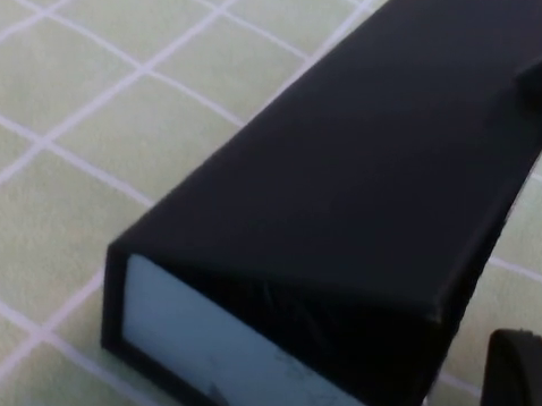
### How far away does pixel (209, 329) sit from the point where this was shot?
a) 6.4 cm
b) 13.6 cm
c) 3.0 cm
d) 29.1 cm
b

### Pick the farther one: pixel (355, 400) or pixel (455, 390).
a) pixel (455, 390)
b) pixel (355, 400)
a

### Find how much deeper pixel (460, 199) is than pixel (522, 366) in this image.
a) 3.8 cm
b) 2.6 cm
a

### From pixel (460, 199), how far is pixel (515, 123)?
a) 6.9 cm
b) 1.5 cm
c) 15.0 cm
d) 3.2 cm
d

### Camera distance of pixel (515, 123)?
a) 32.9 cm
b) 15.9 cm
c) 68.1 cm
b

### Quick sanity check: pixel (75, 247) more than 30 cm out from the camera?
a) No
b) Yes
a

